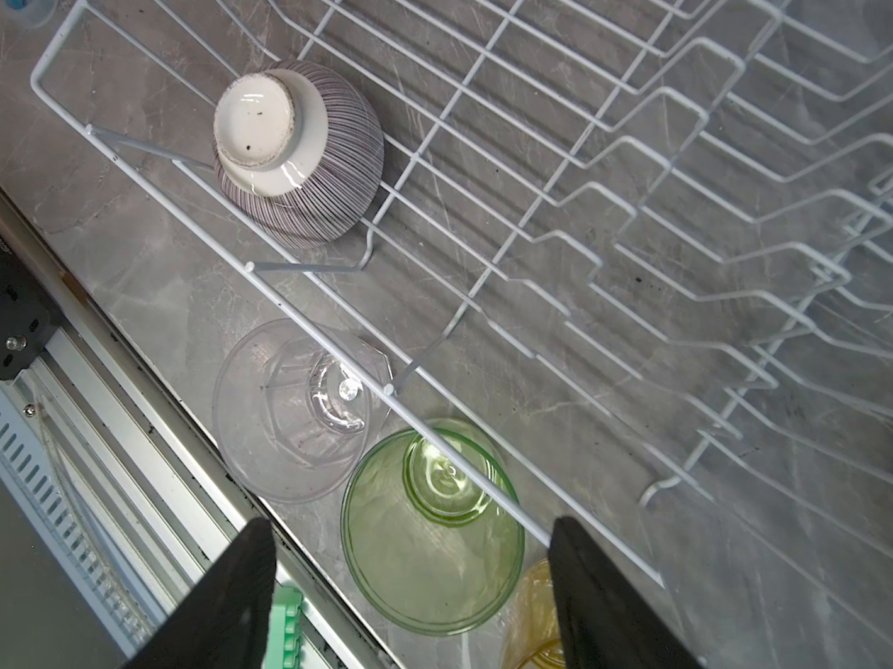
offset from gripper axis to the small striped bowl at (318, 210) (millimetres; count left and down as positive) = 57, -17
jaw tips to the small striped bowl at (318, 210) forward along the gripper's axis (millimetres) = 185
